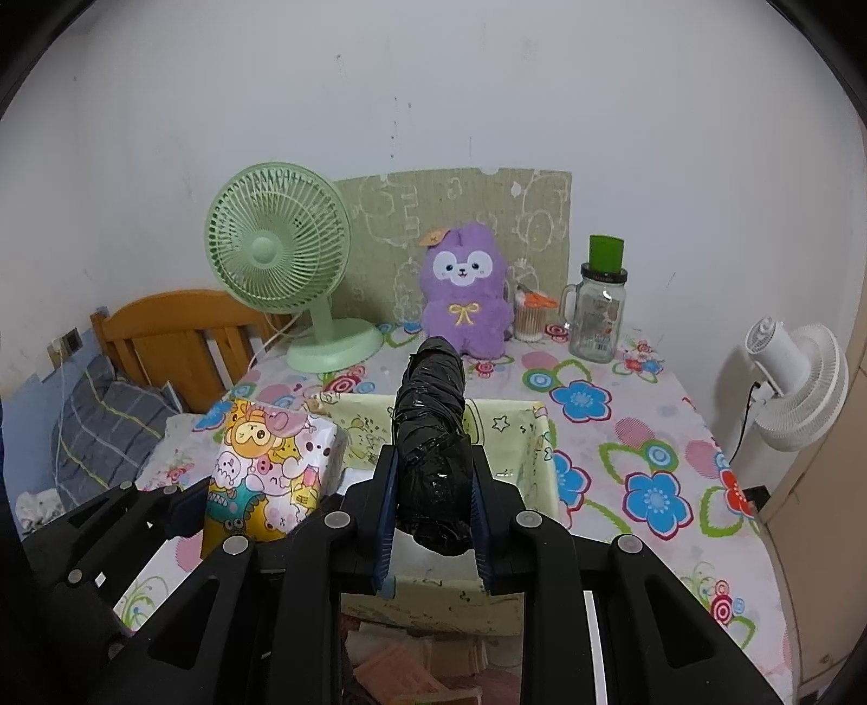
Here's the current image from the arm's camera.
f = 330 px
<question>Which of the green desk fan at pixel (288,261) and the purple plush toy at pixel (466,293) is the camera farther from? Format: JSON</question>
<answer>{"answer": "purple plush toy"}</answer>
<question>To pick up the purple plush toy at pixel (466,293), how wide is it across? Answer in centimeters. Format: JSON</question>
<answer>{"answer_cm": 12.6}</answer>
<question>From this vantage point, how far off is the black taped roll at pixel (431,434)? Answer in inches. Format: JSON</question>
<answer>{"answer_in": 4.4}</answer>
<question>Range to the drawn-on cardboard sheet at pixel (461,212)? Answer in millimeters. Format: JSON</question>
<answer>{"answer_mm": 523}</answer>
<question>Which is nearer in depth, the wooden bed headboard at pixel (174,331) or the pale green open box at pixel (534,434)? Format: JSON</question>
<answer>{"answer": "pale green open box"}</answer>
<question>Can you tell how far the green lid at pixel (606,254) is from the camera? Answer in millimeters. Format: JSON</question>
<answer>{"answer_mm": 395}</answer>
